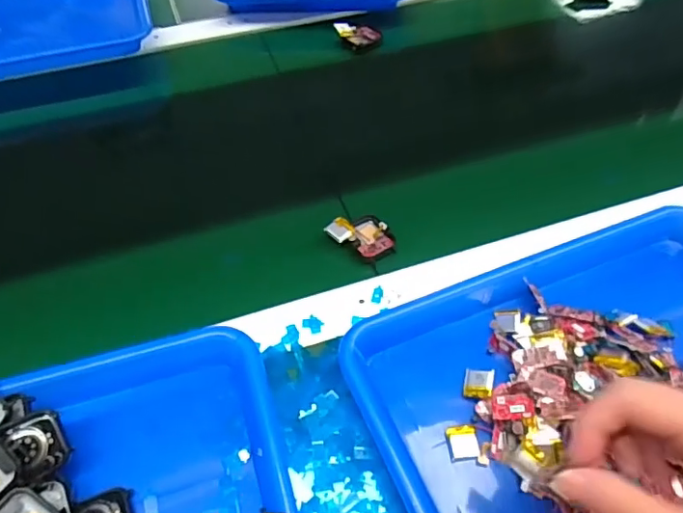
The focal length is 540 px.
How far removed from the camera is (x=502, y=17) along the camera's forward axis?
46.32 inches

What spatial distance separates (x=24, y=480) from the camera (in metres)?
0.308

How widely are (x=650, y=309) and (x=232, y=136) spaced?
31.38 inches

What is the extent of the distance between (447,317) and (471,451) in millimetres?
101

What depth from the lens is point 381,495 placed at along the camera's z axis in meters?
0.342

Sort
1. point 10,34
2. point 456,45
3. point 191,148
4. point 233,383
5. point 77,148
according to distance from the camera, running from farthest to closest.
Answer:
point 456,45 → point 191,148 → point 77,148 → point 10,34 → point 233,383

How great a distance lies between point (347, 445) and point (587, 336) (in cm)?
18.3

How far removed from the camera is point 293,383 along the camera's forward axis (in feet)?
1.259

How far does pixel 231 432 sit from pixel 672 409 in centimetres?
25.5

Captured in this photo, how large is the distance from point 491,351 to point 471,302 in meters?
0.041

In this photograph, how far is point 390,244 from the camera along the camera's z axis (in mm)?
454

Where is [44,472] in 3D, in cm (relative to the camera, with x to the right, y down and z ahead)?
(-17.8, 13.0, 32.2)

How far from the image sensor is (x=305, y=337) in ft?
1.336

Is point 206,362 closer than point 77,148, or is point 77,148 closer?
point 206,362

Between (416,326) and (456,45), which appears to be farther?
(456,45)

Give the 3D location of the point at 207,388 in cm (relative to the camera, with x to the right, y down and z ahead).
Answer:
(-9.1, 9.0, 36.6)

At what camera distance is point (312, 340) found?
1.335 ft

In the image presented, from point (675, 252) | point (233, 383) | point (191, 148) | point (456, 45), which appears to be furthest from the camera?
point (456, 45)

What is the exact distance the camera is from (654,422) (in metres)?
0.234

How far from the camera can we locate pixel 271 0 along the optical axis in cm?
65.6

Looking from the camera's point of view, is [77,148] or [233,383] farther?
[77,148]

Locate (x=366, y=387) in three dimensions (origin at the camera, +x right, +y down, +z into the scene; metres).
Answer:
(0.017, 0.089, 0.366)

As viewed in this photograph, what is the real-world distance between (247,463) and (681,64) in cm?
166.2
